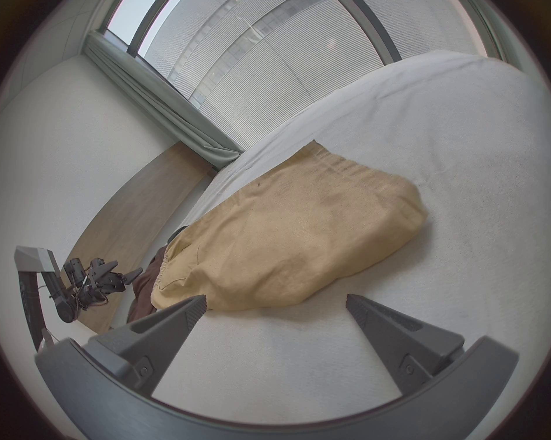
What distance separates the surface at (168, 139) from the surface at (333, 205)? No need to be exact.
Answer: 1522 mm
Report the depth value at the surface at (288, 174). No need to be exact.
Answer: 244 mm
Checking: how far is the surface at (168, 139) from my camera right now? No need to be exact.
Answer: 1059 mm
